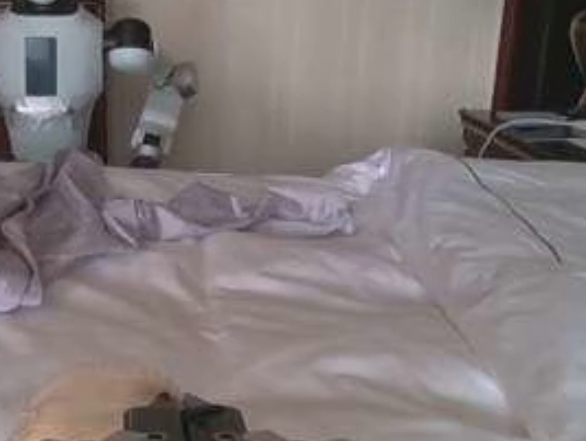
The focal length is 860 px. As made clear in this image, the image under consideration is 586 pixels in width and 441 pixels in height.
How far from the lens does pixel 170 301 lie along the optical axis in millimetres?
1010

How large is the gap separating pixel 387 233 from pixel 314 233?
0.354 ft

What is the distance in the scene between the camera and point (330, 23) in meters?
3.537

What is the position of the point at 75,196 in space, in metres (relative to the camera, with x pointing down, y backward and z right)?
(-0.036, -1.235, -0.319)

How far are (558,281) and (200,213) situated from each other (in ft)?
1.705

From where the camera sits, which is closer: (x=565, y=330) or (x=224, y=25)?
(x=565, y=330)

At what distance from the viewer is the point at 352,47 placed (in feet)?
11.742

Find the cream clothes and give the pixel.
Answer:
[75, 402]

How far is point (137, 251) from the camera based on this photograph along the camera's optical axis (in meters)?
1.136

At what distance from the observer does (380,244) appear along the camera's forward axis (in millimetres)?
1262

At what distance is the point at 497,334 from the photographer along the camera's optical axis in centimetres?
89.9

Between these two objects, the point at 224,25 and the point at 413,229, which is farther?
the point at 224,25

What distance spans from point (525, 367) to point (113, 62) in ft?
4.796

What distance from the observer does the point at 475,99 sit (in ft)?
12.202

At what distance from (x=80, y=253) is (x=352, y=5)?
2.680 m

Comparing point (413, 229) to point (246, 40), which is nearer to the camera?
point (413, 229)

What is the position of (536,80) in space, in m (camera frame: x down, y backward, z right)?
(-0.554, -3.604, 0.938)

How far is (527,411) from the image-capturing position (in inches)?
30.68
